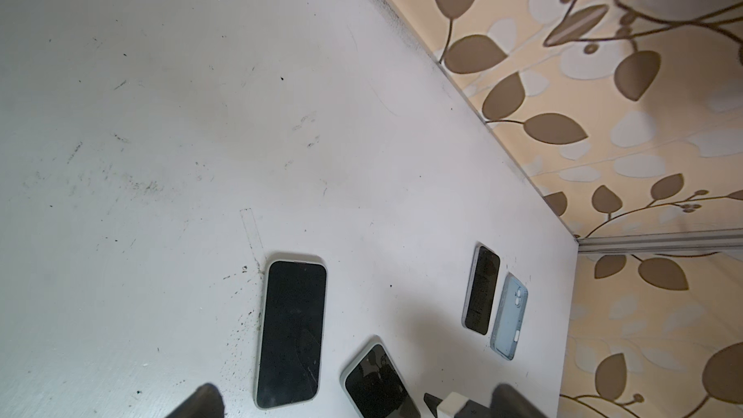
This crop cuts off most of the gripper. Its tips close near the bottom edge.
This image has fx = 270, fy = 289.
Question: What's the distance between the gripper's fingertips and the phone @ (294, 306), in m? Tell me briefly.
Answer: 0.228 m.

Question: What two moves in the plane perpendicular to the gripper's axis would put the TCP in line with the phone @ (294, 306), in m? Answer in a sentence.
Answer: You'd move 0.069 m to the left and 0.110 m down.

